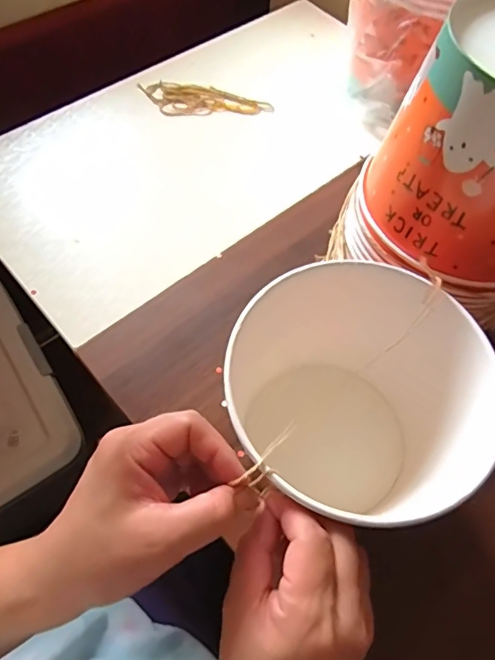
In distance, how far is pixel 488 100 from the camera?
26.5 centimetres

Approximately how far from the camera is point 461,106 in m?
0.280

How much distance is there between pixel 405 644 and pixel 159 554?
0.752ft

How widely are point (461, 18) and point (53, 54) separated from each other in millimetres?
766

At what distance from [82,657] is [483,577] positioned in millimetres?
329

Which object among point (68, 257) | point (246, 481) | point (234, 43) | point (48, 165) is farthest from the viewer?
point (234, 43)

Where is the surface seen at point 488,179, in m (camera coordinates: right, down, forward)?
(0.147, -0.092, 0.294)

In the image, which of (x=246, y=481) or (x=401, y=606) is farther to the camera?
(x=401, y=606)

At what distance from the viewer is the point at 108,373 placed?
0.415 metres

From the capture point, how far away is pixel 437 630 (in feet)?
1.125

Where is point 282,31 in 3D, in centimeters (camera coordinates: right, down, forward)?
(5.1, -43.5, 69.9)

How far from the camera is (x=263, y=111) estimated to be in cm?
60.3

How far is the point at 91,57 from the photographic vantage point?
0.889 metres

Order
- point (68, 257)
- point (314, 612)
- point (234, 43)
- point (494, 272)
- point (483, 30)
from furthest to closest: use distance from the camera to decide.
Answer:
point (234, 43)
point (68, 257)
point (494, 272)
point (483, 30)
point (314, 612)

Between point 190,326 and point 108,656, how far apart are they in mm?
298

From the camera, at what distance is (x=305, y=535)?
0.236m

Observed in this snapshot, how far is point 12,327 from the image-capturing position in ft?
2.905

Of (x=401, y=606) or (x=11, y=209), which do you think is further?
(x=11, y=209)

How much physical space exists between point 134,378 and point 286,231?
21.7 centimetres

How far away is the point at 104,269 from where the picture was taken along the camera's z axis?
469 mm

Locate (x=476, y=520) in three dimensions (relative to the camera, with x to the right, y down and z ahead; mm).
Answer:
(179, 149, 375)

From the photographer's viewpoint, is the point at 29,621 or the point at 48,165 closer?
the point at 29,621

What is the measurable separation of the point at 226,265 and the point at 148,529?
0.303 meters
